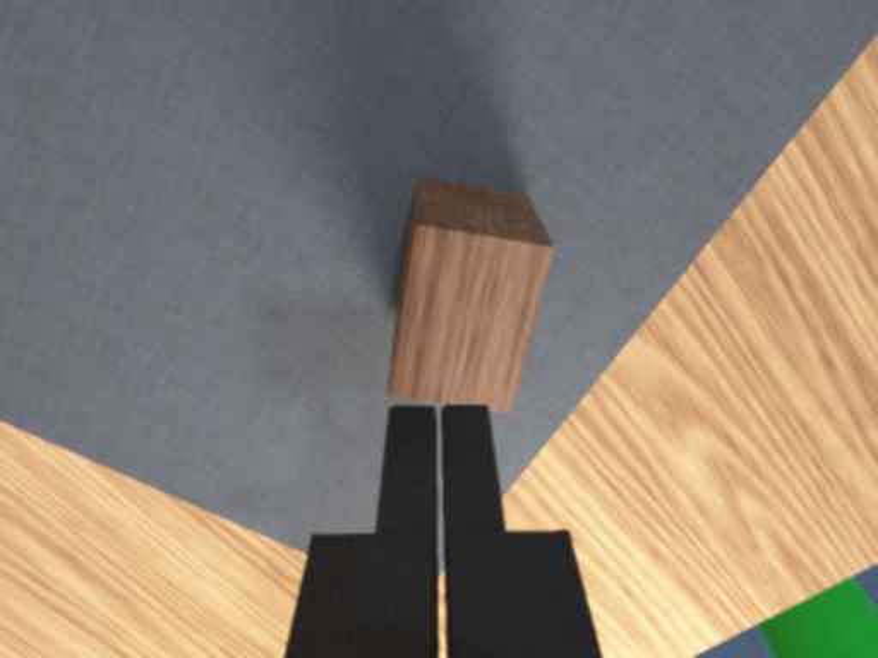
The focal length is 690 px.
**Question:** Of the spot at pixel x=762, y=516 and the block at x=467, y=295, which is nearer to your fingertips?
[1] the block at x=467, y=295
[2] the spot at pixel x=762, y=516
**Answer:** 1

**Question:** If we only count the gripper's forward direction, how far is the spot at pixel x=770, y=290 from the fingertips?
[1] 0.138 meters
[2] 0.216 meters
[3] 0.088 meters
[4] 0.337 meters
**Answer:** 1

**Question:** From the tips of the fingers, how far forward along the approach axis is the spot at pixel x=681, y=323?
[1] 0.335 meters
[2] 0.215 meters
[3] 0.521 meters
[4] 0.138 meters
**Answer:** 4

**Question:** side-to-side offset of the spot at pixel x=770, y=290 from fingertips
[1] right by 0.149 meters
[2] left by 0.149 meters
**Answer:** 1

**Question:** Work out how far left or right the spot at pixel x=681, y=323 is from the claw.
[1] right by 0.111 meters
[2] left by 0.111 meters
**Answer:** 1

